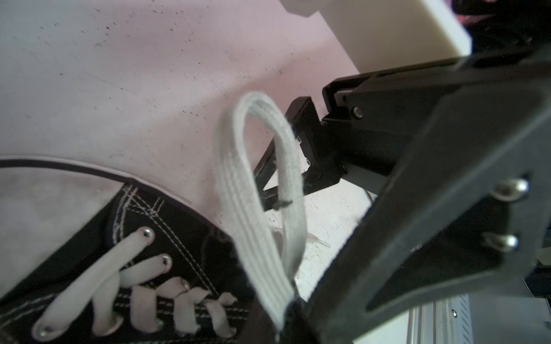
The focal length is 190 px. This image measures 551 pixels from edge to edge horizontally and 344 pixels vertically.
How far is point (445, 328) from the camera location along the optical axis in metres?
0.255

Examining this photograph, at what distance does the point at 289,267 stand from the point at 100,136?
15.0cm

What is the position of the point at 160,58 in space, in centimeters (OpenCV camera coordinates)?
(-10.9, -9.9, 18.2)

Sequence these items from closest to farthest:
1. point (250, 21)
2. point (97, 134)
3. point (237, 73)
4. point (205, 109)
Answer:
point (97, 134)
point (205, 109)
point (237, 73)
point (250, 21)

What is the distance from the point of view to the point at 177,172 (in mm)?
149

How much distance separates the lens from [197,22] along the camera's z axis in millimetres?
228

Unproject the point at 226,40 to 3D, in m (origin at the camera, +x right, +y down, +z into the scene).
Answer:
(-0.063, -0.152, 0.243)

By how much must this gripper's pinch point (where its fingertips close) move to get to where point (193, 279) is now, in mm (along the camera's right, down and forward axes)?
(-47, 7, 13)

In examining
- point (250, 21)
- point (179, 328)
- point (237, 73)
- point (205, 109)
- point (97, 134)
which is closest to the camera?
point (179, 328)

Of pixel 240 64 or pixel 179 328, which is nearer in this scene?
pixel 179 328

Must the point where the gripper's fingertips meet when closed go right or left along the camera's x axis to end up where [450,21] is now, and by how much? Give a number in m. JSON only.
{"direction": "right", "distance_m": 0.071}

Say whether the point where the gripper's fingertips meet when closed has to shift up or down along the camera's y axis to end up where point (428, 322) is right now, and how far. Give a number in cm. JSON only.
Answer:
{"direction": "down", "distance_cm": 13.0}

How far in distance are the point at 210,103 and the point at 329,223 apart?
0.569ft

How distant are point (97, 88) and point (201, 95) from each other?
0.076 m

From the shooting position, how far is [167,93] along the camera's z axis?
17.2 cm

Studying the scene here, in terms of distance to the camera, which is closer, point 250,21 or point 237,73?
point 237,73

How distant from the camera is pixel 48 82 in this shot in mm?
128

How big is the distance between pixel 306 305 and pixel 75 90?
0.624 ft

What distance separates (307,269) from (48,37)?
10.39 inches

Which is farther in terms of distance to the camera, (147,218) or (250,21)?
(250,21)

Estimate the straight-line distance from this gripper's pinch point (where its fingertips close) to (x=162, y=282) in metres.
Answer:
0.057

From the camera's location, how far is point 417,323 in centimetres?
23.3

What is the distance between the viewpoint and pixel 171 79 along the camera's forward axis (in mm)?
179

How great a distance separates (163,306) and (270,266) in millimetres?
69

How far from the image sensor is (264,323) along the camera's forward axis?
61 millimetres

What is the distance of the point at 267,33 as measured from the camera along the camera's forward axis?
30.3 centimetres

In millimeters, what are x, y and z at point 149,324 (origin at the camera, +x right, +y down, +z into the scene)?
(-56, 64, 85)
